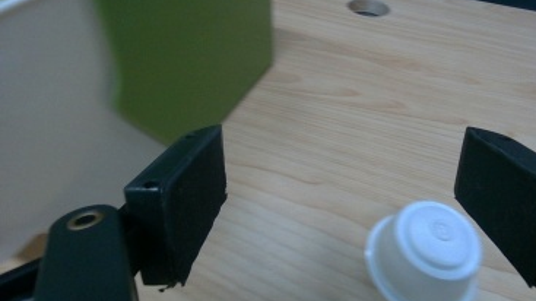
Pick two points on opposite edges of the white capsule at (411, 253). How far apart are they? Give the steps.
Real size ≈ 5.3 cm
Endpoints: (365, 253), (481, 253)
Size in pixels = 481 − 365 = 116 px
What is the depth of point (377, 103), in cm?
24.8
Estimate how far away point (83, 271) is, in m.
0.048
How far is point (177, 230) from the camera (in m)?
0.067
